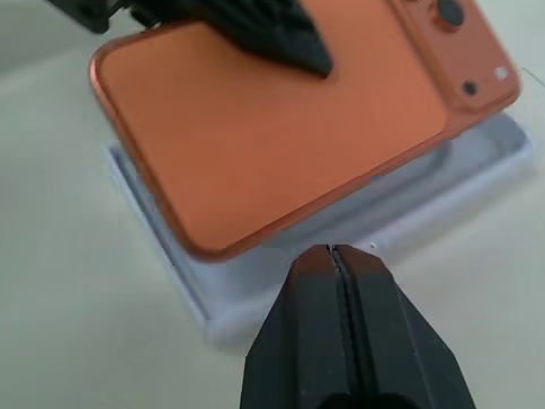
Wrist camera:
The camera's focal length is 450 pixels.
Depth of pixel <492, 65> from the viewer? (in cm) 17.8 cm
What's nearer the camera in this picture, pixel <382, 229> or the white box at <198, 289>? the white box at <198, 289>
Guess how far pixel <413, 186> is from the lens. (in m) 0.196 m
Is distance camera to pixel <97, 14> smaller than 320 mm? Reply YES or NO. YES
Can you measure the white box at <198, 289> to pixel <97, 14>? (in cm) 10.5 cm
